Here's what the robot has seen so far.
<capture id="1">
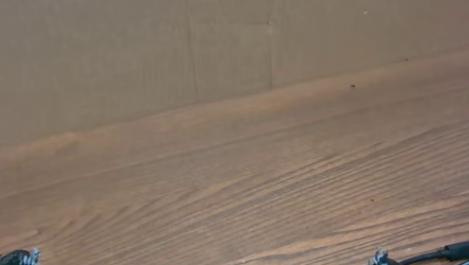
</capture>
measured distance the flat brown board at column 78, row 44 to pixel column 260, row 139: 32 centimetres
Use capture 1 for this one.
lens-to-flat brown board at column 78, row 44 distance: 54 centimetres
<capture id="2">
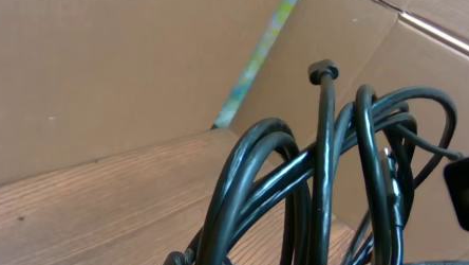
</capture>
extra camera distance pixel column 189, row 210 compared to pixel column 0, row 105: 21 centimetres
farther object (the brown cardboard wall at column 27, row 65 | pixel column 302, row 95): pixel column 302, row 95
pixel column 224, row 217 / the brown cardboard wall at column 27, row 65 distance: 43 centimetres
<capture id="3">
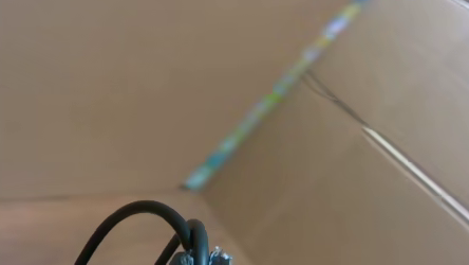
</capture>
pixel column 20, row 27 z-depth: 36 centimetres
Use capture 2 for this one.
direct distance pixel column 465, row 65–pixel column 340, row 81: 23 centimetres
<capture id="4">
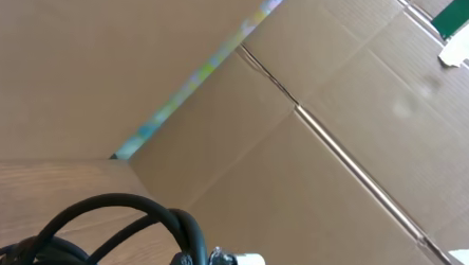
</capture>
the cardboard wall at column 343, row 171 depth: 78 centimetres
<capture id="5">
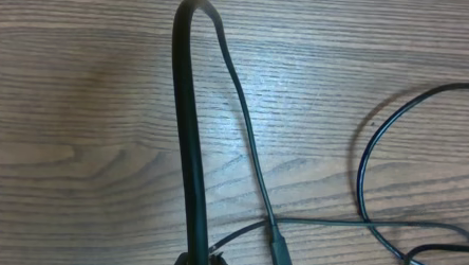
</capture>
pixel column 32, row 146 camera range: 25 centimetres
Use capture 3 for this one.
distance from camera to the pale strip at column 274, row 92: 91 centimetres
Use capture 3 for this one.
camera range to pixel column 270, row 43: 72 centimetres
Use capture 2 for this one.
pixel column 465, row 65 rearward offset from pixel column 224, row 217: 59 centimetres
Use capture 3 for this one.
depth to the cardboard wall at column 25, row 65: 40 centimetres
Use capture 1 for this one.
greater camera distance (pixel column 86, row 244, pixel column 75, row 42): pixel column 75, row 42
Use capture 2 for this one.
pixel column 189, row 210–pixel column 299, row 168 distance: 55 centimetres
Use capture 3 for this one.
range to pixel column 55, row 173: 56 centimetres
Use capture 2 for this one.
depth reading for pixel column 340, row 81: 80 centimetres
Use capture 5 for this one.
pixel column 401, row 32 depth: 29 centimetres
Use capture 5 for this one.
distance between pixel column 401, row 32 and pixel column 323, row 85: 8 centimetres
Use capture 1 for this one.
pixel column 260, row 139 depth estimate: 50 centimetres
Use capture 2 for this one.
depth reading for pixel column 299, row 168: 11 centimetres
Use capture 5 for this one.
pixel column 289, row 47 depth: 28 centimetres
